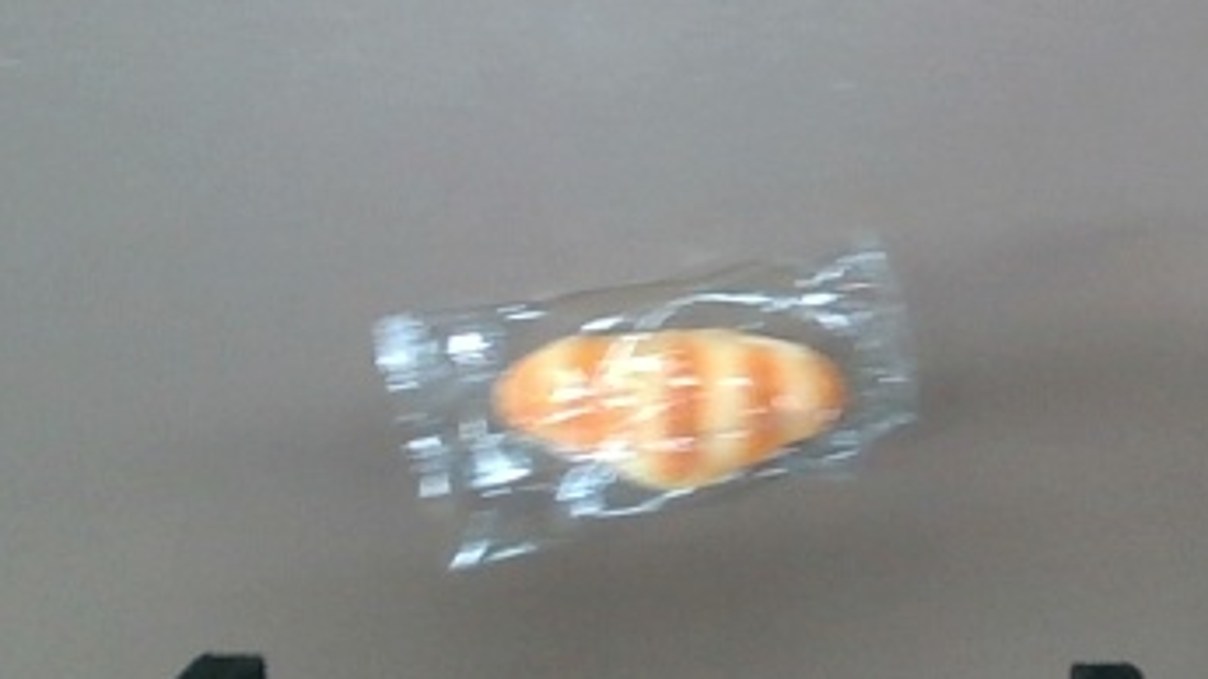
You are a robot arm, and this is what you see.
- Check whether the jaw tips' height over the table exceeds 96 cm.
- Nope
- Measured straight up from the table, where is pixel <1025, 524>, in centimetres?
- 0.0 cm
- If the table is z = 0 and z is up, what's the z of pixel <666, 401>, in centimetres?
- 1.8 cm
